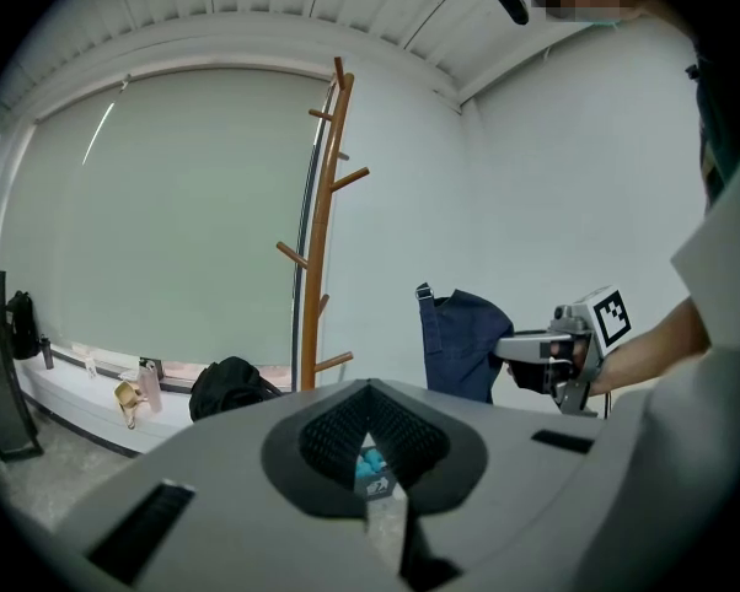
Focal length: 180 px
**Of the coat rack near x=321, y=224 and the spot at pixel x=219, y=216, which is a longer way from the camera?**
Probably the spot at pixel x=219, y=216.

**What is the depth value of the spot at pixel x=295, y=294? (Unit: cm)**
The camera is 90.3 cm from the spot at pixel x=295, y=294.

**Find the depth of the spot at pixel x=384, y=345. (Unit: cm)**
About 91.4 cm from the camera.

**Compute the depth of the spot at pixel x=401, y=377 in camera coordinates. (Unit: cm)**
Roughly 98.7 cm from the viewpoint.

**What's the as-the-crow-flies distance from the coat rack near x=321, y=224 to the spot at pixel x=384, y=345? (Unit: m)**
My estimate is 0.717 m.

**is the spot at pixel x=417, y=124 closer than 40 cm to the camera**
nope

